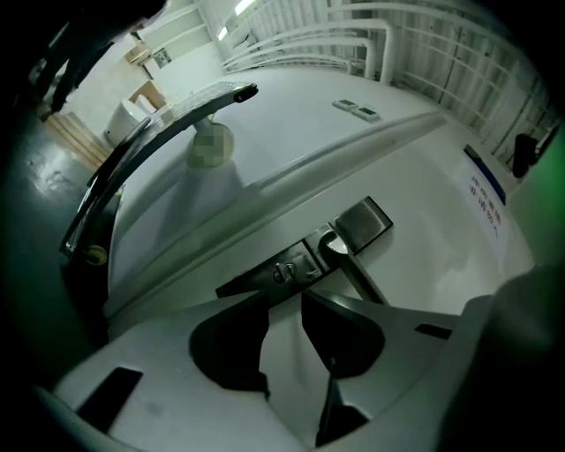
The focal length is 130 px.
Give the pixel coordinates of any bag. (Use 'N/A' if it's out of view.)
N/A
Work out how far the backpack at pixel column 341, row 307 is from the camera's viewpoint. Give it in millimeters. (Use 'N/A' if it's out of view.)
N/A
Where in the image can you see a plate? (Use 'N/A' if it's out of view.)
column 362, row 223
